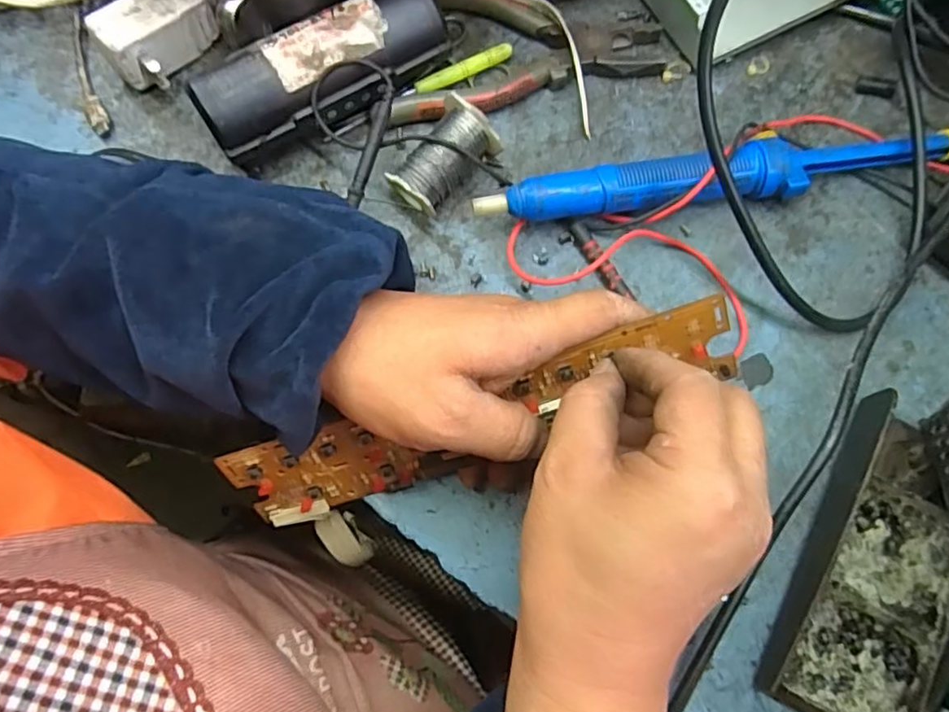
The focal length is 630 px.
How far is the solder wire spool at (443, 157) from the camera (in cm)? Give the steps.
Edges: (483, 113), (403, 205)
Physical span ≈ 7.2 cm
Span in the image = √((483 − 403)² + (205 − 113)²) = 122 px
Depth = focal length × physical span / span in the image = 630 × 7.2 / 122 = 37.2 cm
